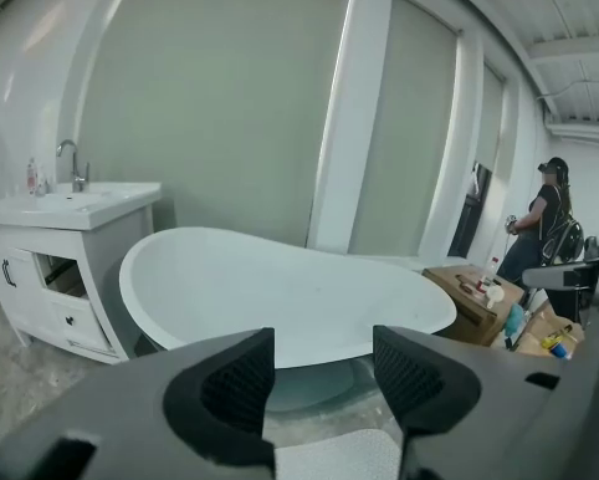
The real-world distance between the spot at (203, 251) and the spot at (235, 258) is approximately 150 mm.
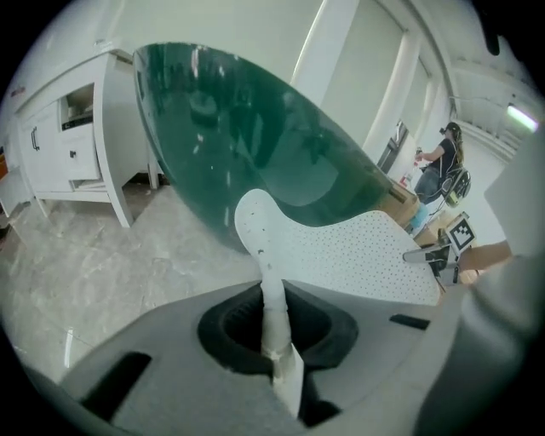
The real-world distance between the spot at (226, 248) and the spot at (182, 288) is approximately 255 mm.
